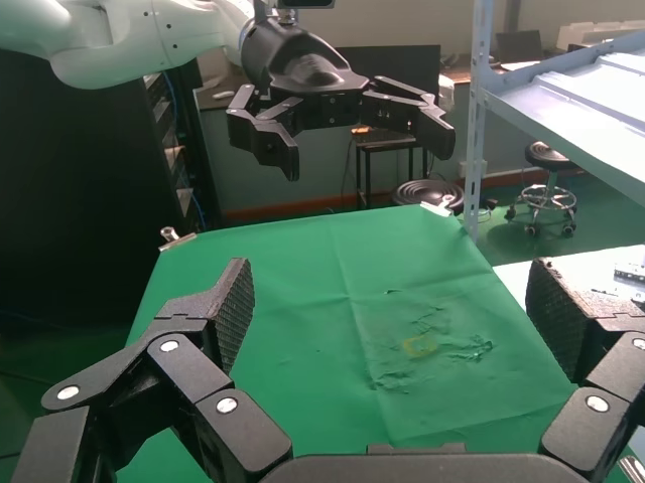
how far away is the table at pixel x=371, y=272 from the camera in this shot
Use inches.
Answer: approx. 27.6 inches
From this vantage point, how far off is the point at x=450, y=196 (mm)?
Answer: approx. 1571 millimetres
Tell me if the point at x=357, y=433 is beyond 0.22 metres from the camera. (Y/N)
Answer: Y
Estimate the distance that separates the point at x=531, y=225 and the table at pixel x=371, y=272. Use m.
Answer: approx. 1.526 metres
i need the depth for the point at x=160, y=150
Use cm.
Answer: approx. 152.8 centimetres
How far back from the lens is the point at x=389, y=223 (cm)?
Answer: approx. 82.0 centimetres
